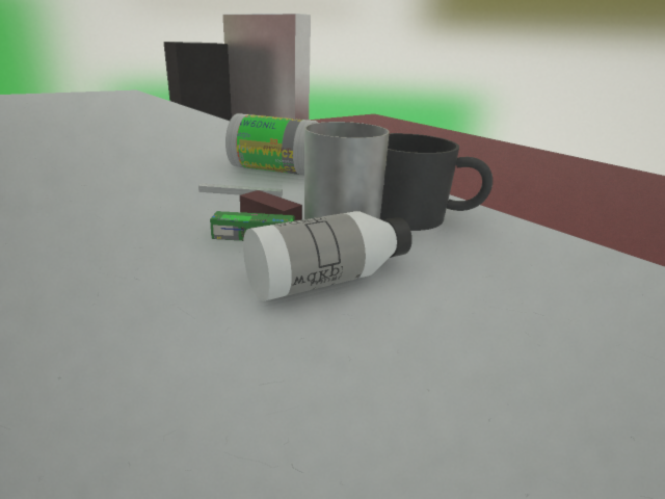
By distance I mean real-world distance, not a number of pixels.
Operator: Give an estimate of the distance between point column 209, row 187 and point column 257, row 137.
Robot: approximately 9.6 cm
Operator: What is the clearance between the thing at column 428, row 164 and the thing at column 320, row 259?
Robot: approximately 6.0 cm
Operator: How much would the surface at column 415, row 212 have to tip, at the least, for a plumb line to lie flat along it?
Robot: approximately 4 degrees
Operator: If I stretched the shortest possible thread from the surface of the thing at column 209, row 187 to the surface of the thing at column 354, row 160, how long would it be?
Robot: approximately 9.0 cm
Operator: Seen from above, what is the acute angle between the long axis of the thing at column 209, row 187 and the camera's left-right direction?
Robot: approximately 6 degrees
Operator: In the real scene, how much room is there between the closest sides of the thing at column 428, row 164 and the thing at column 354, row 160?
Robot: approximately 1.4 cm
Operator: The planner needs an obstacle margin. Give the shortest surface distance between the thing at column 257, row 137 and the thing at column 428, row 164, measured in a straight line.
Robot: approximately 8.0 cm
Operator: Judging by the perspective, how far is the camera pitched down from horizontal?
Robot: approximately 25 degrees
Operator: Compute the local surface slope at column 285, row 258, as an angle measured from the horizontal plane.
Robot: approximately 60 degrees
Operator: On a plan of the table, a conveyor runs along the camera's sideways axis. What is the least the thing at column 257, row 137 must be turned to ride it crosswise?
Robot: approximately 75 degrees
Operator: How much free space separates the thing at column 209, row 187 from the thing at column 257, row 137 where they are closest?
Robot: approximately 6.2 cm
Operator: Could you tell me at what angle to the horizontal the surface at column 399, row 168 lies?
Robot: approximately 88 degrees
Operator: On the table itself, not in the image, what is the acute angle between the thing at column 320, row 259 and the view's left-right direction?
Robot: approximately 29 degrees
